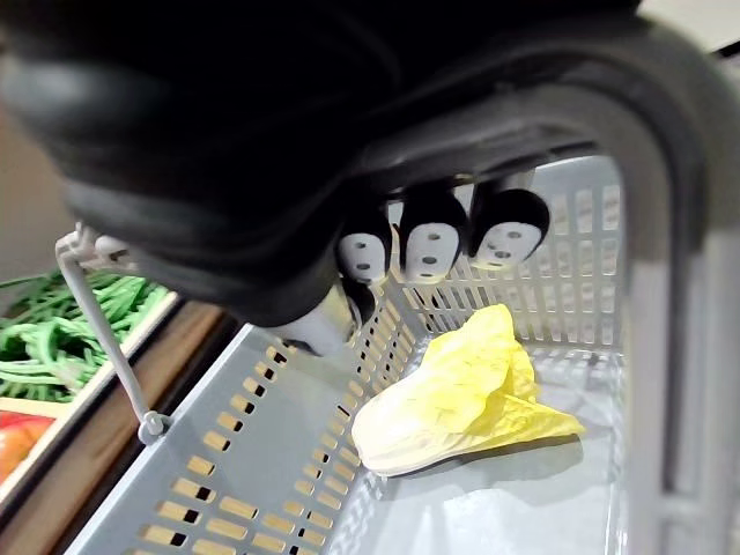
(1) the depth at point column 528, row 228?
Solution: 8.2 cm
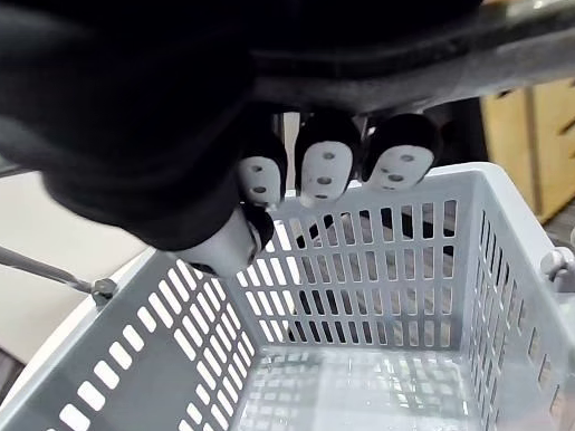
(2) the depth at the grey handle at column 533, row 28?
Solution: 5.9 cm
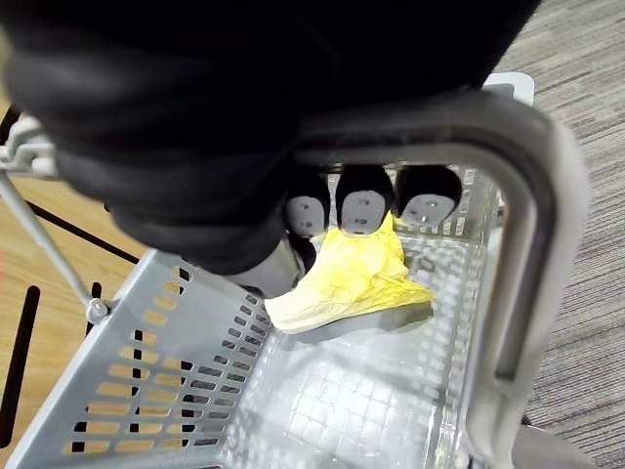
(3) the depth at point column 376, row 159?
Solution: 6.5 cm
